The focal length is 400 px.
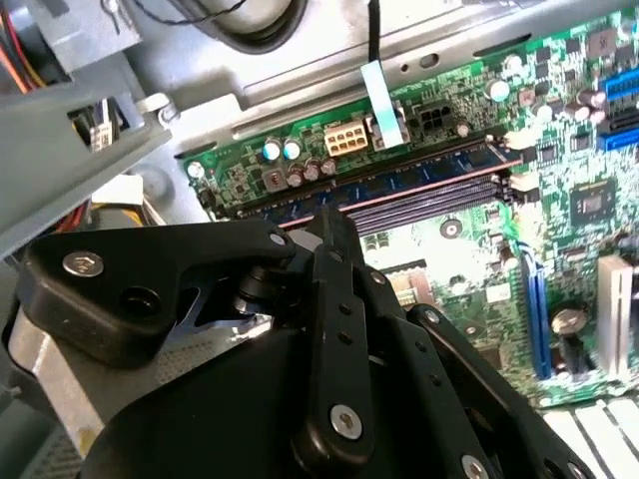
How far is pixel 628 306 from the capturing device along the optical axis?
0.216 m

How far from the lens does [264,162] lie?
198 mm

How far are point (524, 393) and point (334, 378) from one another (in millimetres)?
263

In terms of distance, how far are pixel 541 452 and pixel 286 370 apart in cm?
5.4

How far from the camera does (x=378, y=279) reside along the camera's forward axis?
0.406 ft

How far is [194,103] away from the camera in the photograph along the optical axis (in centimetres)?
19.9

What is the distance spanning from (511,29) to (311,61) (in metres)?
0.091

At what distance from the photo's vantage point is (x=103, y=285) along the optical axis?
68 mm

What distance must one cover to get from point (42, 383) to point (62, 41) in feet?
0.408

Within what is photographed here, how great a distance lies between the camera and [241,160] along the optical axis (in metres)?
0.200

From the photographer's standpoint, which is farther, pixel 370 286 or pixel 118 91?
pixel 118 91

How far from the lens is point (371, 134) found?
0.183m

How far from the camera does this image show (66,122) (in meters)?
0.136

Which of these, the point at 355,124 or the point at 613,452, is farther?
the point at 613,452

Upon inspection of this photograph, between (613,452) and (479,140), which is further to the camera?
(613,452)

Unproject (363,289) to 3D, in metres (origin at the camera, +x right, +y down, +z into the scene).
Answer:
(0.013, 0.015, 0.117)

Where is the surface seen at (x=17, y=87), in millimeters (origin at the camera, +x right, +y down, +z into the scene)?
(-133, -67, 172)

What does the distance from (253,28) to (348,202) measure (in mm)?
93

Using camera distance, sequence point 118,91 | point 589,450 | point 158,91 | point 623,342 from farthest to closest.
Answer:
point 589,450, point 623,342, point 158,91, point 118,91

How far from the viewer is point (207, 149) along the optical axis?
0.201 meters

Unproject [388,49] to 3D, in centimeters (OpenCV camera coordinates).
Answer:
(3.3, -8.9, 18.4)

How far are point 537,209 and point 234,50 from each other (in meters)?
0.173

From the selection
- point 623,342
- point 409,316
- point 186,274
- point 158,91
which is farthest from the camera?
point 623,342
